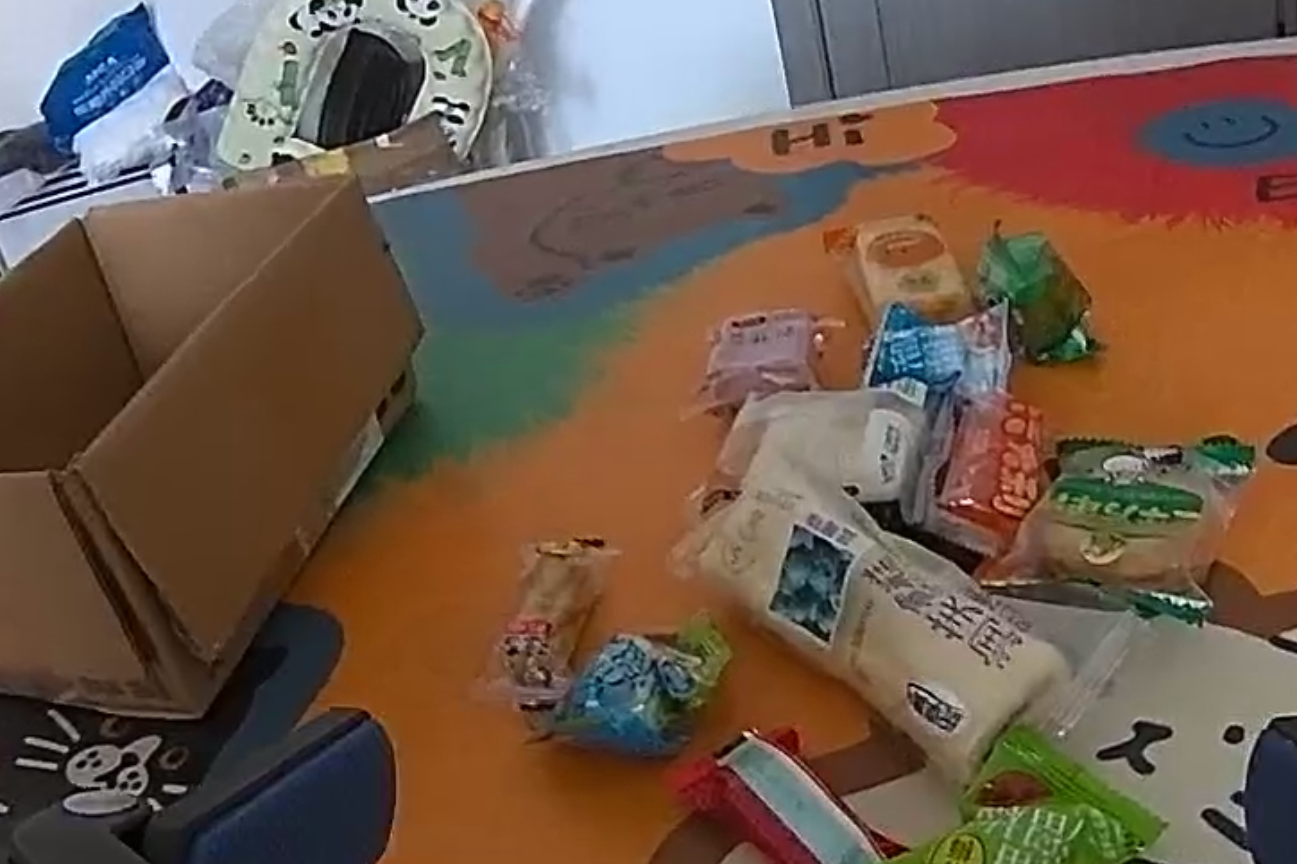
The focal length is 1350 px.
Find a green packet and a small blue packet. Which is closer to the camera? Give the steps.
Green packet: pixel (1018, 854), depth ≈ 26.4 cm
Small blue packet: pixel (633, 692), depth ≈ 33.8 cm
Comparison: 26.4 < 33.8
Closer: green packet
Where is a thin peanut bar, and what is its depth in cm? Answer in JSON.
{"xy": [552, 612], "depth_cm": 37.8}
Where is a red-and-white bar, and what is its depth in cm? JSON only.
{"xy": [785, 818], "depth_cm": 29.5}
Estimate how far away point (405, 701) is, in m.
0.38
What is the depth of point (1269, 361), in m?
0.45
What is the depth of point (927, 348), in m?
0.44
